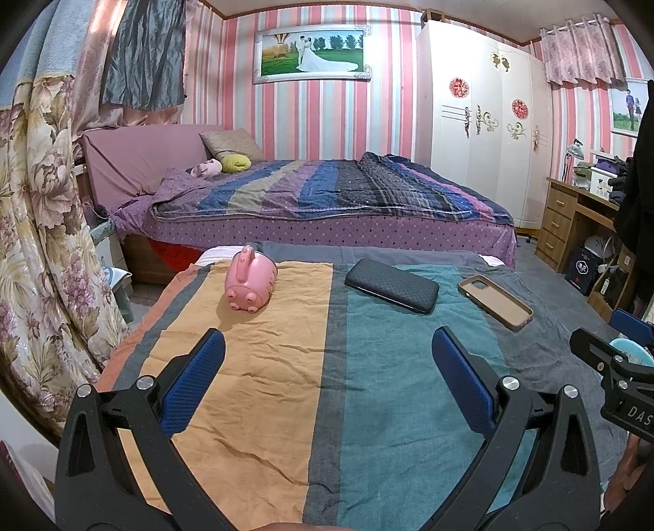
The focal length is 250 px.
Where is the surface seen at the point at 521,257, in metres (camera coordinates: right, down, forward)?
(1.673, -0.025, 1.701)

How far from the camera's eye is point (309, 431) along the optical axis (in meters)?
0.20

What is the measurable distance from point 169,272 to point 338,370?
120.6cm

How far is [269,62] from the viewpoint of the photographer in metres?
2.18

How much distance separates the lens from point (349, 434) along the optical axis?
197 mm

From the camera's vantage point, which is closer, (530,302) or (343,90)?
(530,302)

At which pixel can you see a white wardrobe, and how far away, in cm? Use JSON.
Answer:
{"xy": [482, 123], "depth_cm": 179.7}

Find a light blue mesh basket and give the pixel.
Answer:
(632, 353)

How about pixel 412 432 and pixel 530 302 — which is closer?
pixel 412 432

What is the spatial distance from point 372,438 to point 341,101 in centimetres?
290.1

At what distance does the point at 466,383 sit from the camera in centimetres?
7.4

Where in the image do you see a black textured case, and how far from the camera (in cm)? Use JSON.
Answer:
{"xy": [393, 286], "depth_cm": 39.9}

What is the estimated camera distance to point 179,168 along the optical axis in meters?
1.73

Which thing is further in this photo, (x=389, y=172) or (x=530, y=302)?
(x=389, y=172)

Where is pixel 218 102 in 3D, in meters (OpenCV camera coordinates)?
(-1.309, -1.896, 2.398)

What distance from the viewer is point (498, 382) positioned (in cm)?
6.2

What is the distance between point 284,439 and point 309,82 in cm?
299.9

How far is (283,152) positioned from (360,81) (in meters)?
1.22

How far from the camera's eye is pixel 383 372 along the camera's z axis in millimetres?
268

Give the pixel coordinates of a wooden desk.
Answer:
(572, 229)

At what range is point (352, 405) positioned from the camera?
0.23 metres

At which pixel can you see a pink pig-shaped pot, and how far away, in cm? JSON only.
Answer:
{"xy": [249, 282], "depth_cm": 34.2}

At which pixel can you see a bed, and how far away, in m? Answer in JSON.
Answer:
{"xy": [327, 196], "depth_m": 0.987}
